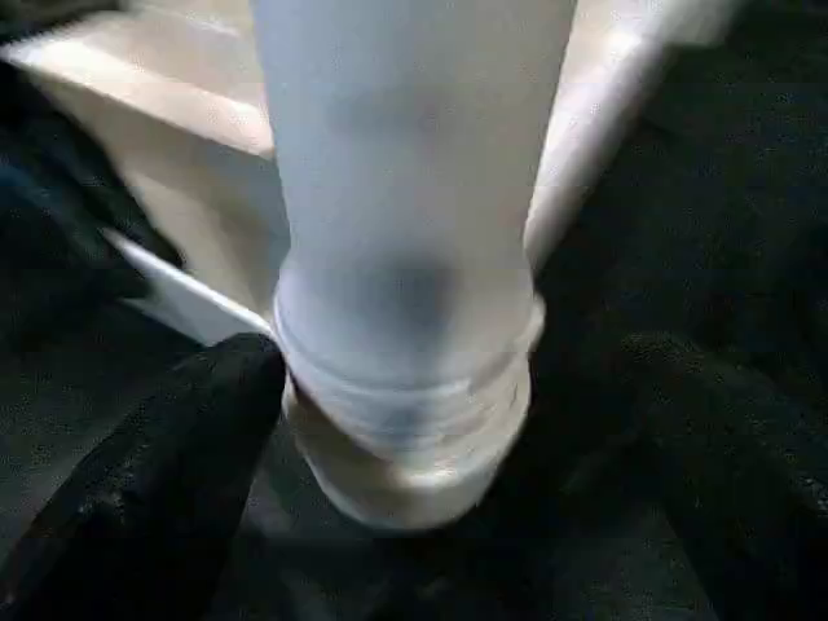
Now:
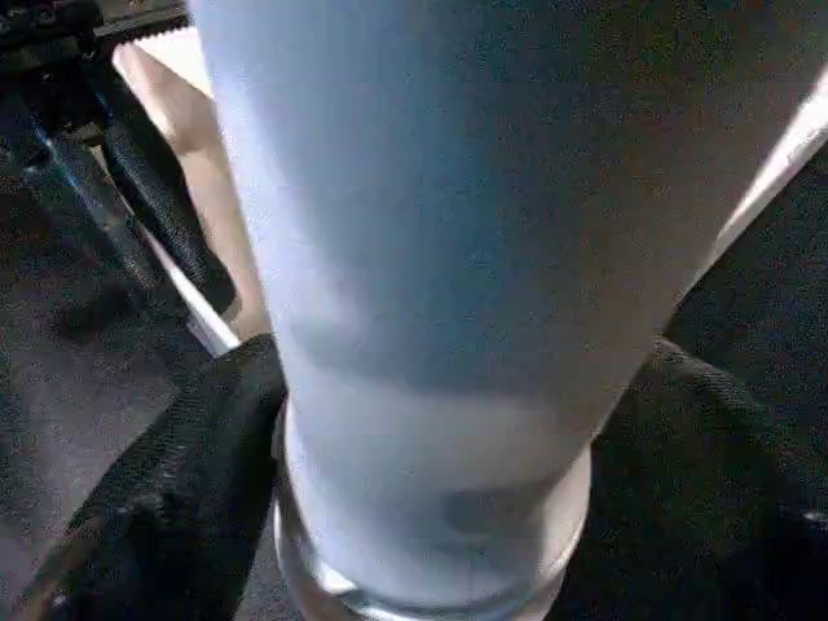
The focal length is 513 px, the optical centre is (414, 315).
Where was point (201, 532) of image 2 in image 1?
on the gripper
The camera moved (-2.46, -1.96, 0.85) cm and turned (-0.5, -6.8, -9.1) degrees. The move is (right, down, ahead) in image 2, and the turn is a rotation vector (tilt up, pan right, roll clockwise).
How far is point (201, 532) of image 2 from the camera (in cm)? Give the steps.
In image 1: it moves with the camera, so can't triangulate
Depth by eye ≈ 6.3 cm
